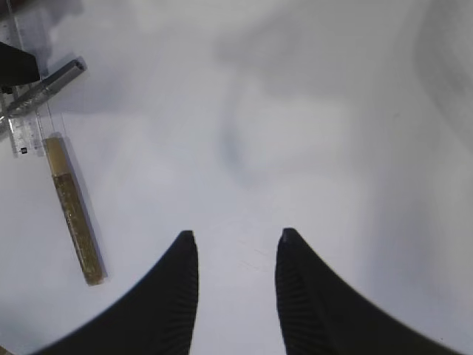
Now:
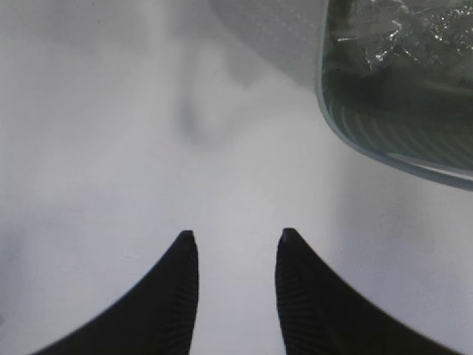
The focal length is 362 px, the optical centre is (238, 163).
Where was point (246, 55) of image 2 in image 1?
[429, 110]
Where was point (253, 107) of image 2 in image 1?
[420, 155]
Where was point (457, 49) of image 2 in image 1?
out of view
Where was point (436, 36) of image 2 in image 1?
out of view
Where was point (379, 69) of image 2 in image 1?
out of view
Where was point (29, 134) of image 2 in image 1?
[208, 118]
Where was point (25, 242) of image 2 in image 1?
[166, 209]
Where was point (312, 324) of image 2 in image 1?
on the gripper
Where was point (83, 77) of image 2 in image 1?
[277, 85]
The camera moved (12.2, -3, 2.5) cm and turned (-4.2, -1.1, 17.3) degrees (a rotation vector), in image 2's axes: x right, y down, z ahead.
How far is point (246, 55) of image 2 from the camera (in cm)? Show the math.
Match in image 1: (429, 110)
Lens distortion: small
Without the rotation = (429, 110) rotated by (4.2, 1.1, -17.3) degrees = (412, 25)
Parallax in x = 412 - 246 = 166 px
Pixels from centre = 412 - 238 = 174 px
Depth = (focal length × move right - pixels from centre × move ahead) / parallax = (362 × 12.2 - 174 × 2.5) / 166 = (4416.4 - 435) / 166 = 3981.4 / 166 = 24.0 cm
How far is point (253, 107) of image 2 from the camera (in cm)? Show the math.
Match in image 1: (420, 155)
Lens distortion: small
Without the rotation = (420, 155) rotated by (4.2, 1.1, -17.3) degrees = (416, 73)
Parallax in x = 416 - 253 = 163 px
Pixels from centre = 416 - 238 = 178 px
Depth = (focal length × move right - pixels from centre × move ahead) / parallax = (362 × 12.2 - 178 × 2.5) / 163 = (4416.4 - 445) / 163 = 3971.4 / 163 = 24.4 cm
